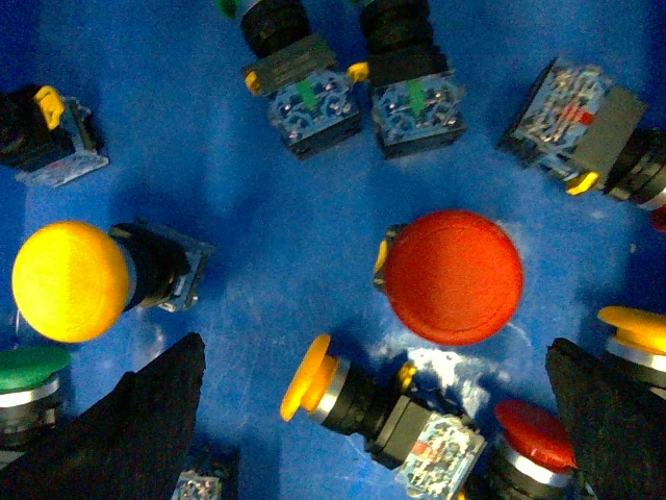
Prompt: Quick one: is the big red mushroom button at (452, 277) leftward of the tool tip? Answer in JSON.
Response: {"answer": false}

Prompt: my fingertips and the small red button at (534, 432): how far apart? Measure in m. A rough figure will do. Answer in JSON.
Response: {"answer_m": 0.10}

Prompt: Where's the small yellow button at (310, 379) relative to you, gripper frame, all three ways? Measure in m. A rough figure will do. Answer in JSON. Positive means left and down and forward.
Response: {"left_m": 0.02, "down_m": 0.05, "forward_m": 0.04}

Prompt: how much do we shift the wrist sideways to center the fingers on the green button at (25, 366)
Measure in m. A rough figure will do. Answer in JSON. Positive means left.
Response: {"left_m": 0.14}

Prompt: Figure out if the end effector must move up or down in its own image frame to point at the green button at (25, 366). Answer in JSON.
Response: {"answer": "down"}

